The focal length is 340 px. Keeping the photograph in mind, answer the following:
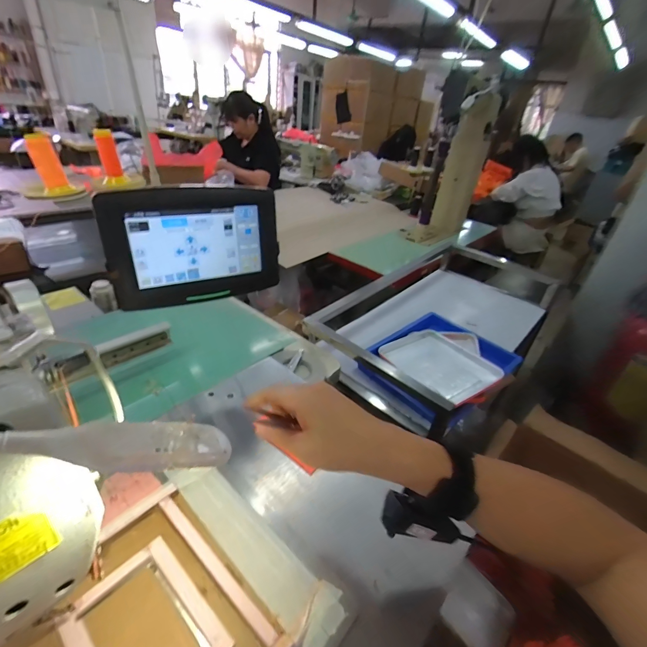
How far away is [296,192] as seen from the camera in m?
2.07

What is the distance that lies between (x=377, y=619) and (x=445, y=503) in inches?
9.18

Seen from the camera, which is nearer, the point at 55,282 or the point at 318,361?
the point at 318,361

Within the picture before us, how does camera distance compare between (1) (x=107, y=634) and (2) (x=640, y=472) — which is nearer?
(1) (x=107, y=634)

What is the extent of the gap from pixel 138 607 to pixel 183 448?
0.706ft

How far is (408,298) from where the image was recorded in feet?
5.38

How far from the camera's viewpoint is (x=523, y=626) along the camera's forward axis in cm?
80.0

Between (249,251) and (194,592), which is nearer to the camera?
(194,592)

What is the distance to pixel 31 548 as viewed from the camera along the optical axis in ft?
0.61

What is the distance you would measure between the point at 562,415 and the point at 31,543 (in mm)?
1855

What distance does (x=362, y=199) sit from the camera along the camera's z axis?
6.261 ft

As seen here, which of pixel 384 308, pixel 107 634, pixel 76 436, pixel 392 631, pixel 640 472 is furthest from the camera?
pixel 384 308

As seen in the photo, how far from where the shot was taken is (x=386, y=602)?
0.42m

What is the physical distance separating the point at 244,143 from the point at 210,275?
1.84m

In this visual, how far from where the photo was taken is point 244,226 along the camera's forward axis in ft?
1.47

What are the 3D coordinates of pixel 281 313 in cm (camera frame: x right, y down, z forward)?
(-16.2, -3.8, 134.7)

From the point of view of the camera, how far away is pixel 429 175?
5.259 ft

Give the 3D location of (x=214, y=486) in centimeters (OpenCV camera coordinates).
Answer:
(-12.8, 19.3, 40.6)

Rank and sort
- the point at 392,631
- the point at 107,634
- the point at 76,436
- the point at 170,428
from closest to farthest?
1. the point at 76,436
2. the point at 170,428
3. the point at 107,634
4. the point at 392,631

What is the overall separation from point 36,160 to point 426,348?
3.128 ft

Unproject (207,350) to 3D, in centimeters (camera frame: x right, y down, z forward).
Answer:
(-23.7, 5.6, 70.3)

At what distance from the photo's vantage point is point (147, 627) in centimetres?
29.4

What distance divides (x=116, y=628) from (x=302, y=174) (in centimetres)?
262.8
